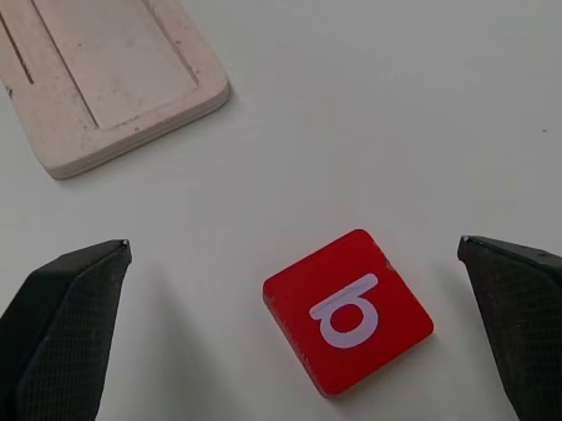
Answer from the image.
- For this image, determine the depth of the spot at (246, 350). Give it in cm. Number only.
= 12.0
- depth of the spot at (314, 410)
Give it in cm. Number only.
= 11.5
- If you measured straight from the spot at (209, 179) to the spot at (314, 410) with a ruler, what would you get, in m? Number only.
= 0.067
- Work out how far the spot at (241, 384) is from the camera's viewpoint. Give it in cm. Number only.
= 11.6
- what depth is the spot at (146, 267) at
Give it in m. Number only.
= 0.127
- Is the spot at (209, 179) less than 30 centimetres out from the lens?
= yes
